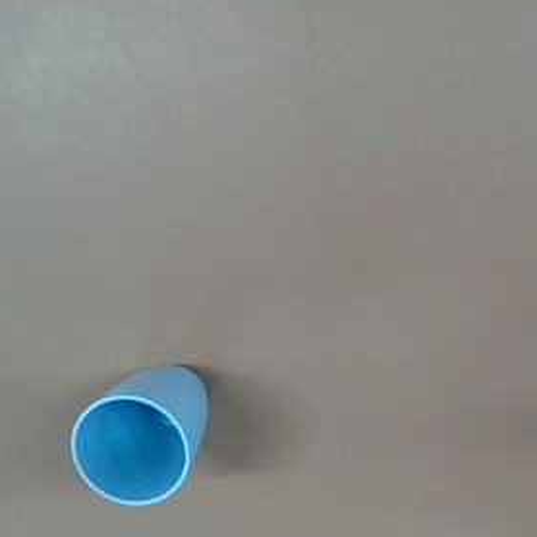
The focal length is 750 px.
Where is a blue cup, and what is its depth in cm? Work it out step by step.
Position in the image: (138, 437)
Opposite edges: (92, 488), (200, 380)
Size in the image = √((200 - 92)² + (488 - 380)²) = 153 px
Actual size ≈ 10.9 cm
Distance = focal length · actual size / size in the image = 750 · 10.9 / 153 = 53.4 cm
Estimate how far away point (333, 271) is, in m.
0.550
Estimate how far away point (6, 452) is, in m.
0.603
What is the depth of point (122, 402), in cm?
54.7
